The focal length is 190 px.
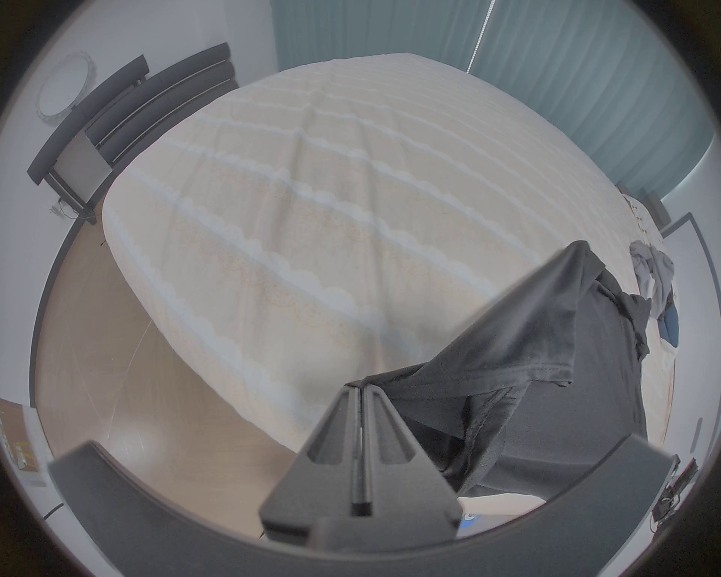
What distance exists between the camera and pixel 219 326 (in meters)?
0.124

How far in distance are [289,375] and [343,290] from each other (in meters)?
0.070

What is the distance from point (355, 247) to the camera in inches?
6.04

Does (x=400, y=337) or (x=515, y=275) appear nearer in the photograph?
(x=400, y=337)

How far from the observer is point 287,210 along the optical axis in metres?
0.158

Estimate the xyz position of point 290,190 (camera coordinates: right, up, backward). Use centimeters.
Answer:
(-6.5, 9.2, -16.6)

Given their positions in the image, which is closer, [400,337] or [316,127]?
[400,337]

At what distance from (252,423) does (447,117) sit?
0.496 m

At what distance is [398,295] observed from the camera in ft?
0.473

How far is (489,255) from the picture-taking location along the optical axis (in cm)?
16.6

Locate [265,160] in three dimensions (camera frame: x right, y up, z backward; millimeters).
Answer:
(-104, 141, -179)

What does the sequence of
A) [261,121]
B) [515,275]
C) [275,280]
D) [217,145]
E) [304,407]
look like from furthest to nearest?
[261,121], [217,145], [515,275], [275,280], [304,407]

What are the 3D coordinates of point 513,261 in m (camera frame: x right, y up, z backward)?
(0.159, 0.027, -0.168)

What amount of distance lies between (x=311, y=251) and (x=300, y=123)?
211 millimetres

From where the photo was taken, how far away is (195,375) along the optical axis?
13.0 centimetres

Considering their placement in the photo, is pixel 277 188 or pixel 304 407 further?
pixel 277 188

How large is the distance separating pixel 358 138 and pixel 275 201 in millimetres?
139

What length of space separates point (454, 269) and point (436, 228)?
0.142 feet

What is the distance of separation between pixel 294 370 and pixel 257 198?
0.153 meters

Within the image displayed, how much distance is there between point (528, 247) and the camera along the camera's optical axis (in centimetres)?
17.7

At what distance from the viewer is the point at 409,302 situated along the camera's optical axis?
5.64 inches

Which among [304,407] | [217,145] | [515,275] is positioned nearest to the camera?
[304,407]

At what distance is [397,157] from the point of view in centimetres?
19.9
